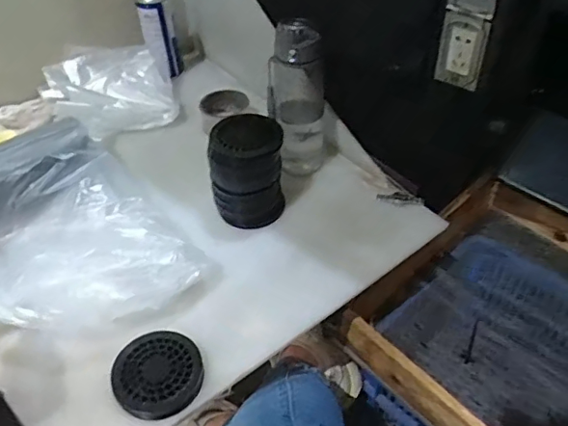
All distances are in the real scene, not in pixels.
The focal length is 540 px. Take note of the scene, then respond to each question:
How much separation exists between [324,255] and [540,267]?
403 mm

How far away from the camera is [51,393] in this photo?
595 millimetres

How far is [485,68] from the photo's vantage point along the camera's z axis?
32.82 inches

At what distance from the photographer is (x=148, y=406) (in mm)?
578

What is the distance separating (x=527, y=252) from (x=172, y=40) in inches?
29.35

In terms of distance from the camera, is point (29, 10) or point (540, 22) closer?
point (540, 22)

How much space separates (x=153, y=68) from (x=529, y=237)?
2.430ft

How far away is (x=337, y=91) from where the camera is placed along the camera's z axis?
3.139 feet

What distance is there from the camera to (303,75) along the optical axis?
2.651 ft

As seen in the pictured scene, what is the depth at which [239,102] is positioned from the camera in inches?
38.09

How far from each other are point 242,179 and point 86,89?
0.39 m

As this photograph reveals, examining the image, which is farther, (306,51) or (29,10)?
(29,10)

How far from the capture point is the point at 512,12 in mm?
733

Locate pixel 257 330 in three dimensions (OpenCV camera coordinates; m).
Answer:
(-0.032, 0.142, 0.653)

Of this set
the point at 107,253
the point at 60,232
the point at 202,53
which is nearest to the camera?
the point at 107,253

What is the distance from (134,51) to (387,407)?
765mm

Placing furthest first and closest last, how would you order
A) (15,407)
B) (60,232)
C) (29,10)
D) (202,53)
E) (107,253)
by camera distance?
(202,53)
(29,10)
(60,232)
(107,253)
(15,407)

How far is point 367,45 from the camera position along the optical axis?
2.839 feet

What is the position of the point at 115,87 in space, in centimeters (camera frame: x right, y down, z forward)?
(-30.8, -23.0, 98.4)

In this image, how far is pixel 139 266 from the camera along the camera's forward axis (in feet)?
2.08

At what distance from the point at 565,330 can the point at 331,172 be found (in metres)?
0.47

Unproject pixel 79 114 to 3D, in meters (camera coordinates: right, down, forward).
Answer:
(-0.336, -0.163, 0.887)
